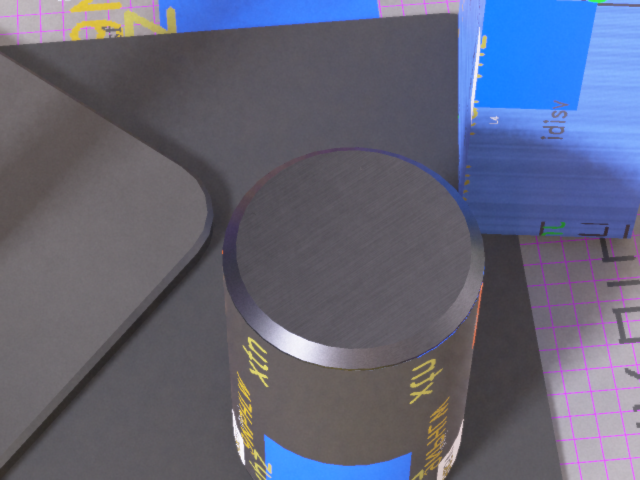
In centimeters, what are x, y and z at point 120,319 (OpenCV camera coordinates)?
(-6.6, 2.6, 65.0)

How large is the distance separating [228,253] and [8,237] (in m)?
0.144

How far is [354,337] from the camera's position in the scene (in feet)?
1.742

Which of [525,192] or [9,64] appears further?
[9,64]

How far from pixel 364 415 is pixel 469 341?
37 mm

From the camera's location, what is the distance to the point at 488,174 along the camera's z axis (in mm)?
649

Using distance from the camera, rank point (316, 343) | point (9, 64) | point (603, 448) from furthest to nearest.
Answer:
1. point (9, 64)
2. point (603, 448)
3. point (316, 343)

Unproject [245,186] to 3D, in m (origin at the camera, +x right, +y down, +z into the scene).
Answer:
(-0.026, -0.019, 0.691)

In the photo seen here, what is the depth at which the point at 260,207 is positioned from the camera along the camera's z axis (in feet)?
1.817

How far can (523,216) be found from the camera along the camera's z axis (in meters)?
0.670

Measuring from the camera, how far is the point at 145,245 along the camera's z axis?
0.666 metres

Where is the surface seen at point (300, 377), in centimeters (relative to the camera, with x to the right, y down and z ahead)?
(-0.5, 3.8, 54.1)

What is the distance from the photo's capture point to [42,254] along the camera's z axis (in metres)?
0.664

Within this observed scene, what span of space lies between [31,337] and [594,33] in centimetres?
21.0

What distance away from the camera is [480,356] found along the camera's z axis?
2.146 ft

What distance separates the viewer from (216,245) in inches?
26.68

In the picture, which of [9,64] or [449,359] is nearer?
[449,359]

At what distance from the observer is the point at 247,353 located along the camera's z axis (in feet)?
1.817

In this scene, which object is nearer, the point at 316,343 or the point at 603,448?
the point at 316,343

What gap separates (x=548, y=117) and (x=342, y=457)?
0.131 meters

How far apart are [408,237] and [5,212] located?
0.598ft

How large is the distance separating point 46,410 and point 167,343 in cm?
4.9

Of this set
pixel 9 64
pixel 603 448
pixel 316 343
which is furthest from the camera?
pixel 9 64
